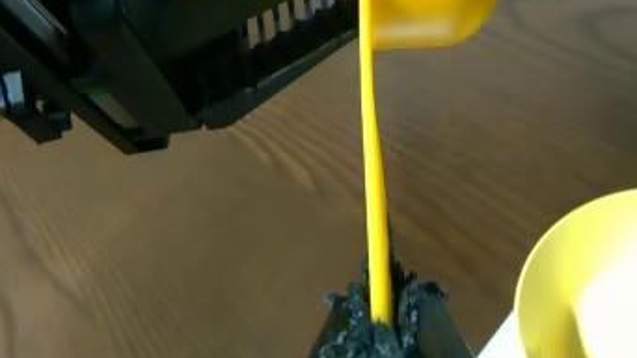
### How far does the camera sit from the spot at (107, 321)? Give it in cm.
48.3 cm

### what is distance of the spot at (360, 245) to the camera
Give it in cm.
42.5 cm

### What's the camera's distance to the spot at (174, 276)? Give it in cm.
48.3 cm

